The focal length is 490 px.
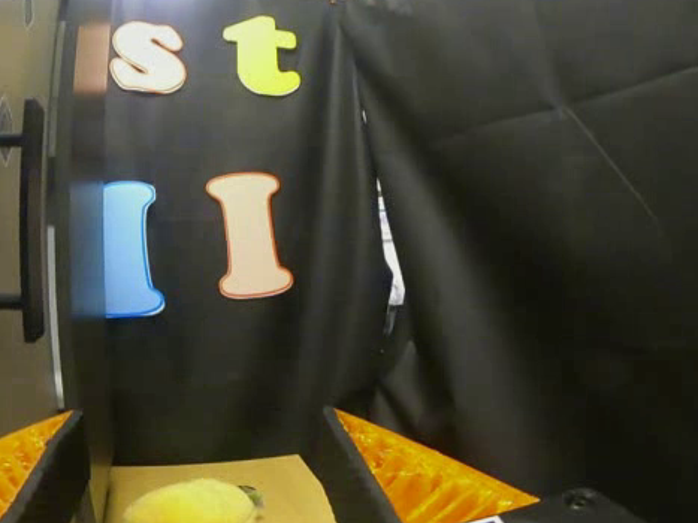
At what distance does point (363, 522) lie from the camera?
0.349 ft

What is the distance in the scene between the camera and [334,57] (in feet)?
3.625

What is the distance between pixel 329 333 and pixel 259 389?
0.211 metres

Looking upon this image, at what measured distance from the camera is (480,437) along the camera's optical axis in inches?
32.27

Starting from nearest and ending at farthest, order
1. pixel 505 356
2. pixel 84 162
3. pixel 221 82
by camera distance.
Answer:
1. pixel 84 162
2. pixel 505 356
3. pixel 221 82

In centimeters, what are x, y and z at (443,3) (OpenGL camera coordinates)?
(23.0, 56.4, -82.2)

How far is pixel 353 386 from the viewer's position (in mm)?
1109

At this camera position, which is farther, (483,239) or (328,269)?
(328,269)

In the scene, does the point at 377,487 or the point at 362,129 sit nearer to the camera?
the point at 377,487

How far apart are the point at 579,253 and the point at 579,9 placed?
41.0 centimetres

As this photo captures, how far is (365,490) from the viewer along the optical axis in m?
0.112

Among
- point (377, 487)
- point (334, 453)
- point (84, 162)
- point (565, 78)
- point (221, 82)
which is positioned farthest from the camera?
point (221, 82)

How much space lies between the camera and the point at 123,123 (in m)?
0.838

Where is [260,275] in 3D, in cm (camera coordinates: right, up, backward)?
(-18.6, -3.5, -99.8)

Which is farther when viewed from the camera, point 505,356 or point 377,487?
point 505,356

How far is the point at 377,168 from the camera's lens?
1.107 metres

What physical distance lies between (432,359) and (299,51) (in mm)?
872

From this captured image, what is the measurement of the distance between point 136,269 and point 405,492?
802 millimetres

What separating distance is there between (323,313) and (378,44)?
71.3cm

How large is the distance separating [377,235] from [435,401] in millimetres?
445

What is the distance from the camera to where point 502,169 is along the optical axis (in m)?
0.761

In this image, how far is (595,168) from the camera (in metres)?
0.620

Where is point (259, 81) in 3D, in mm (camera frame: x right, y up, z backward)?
(-191, 473, -1018)
